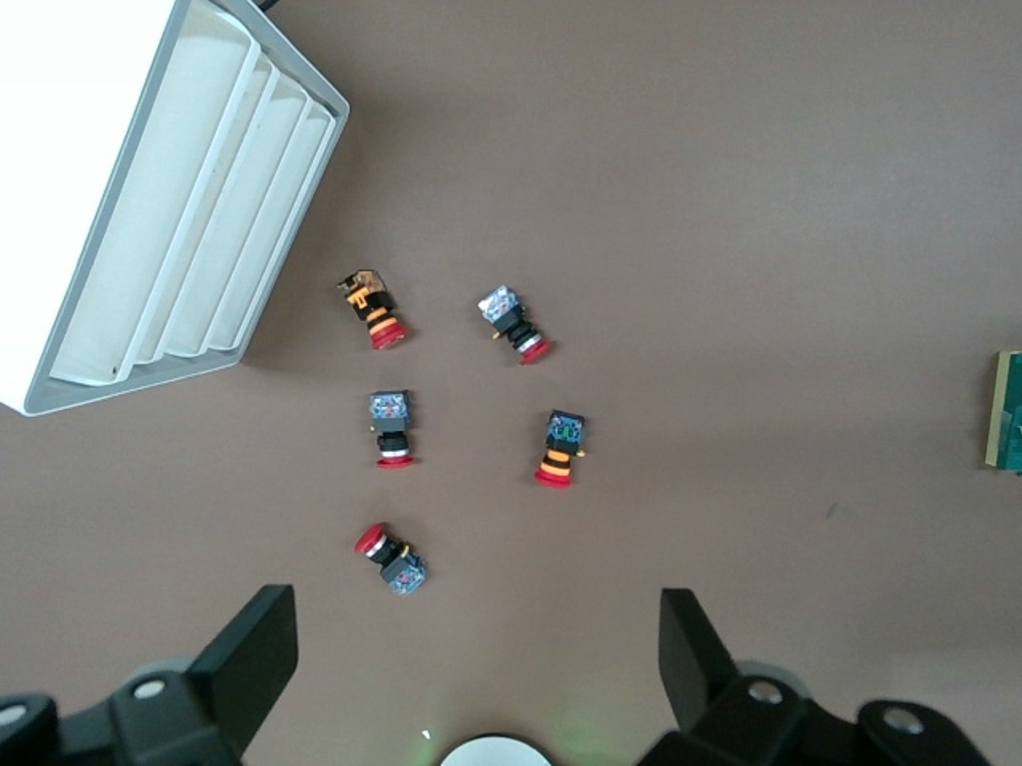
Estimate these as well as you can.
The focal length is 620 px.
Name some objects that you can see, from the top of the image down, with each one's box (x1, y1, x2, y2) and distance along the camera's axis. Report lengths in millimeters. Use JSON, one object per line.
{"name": "white plastic drawer unit", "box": [0, 0, 348, 415], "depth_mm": 384}
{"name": "small toy figure", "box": [339, 270, 407, 349], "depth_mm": 610}
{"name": "small toy figure", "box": [477, 286, 553, 365], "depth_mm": 610}
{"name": "small toy figure", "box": [369, 391, 414, 469], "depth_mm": 637}
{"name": "small toy figure", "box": [535, 410, 584, 488], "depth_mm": 627}
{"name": "small toy figure", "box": [355, 523, 428, 595], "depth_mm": 666}

